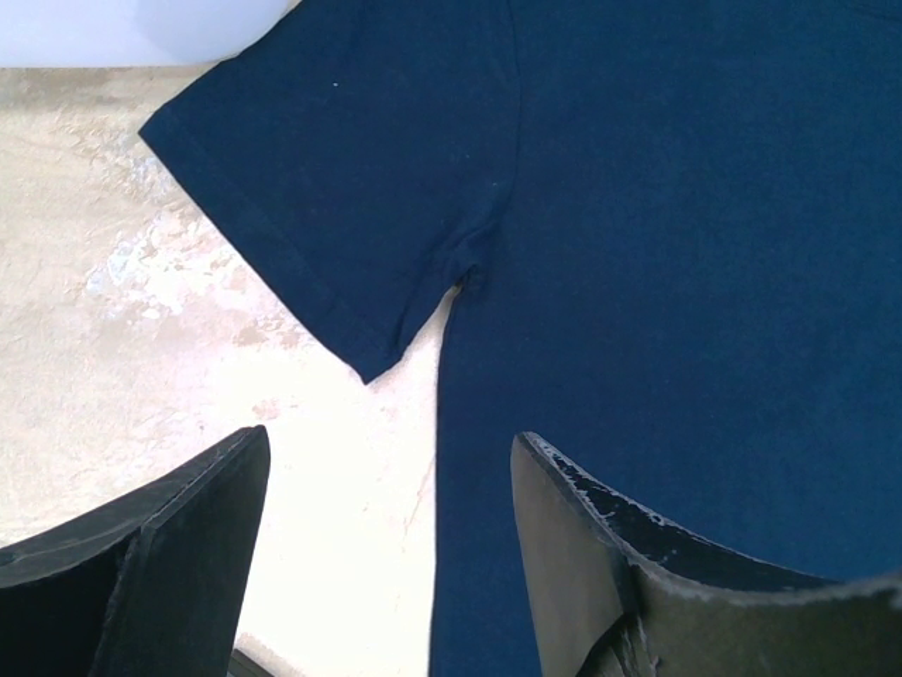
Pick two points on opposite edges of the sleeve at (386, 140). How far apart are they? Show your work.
Real size ≈ 17.7 cm
Endpoints: (248, 261), (511, 33)
Size in pixels = √((511 - 248)² + (261 - 33)²) = 348 px
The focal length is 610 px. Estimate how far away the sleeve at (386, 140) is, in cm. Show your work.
Depth = focal length · real size / size in pixels = 610 · 17.7 / 348 = 31.0 cm
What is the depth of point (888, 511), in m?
0.301
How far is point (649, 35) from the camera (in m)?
0.310
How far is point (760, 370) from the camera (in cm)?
30.4
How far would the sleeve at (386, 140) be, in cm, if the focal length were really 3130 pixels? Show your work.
Depth = focal length · real size / size in pixels = 3130 · 17.7 / 348 = 159.2 cm
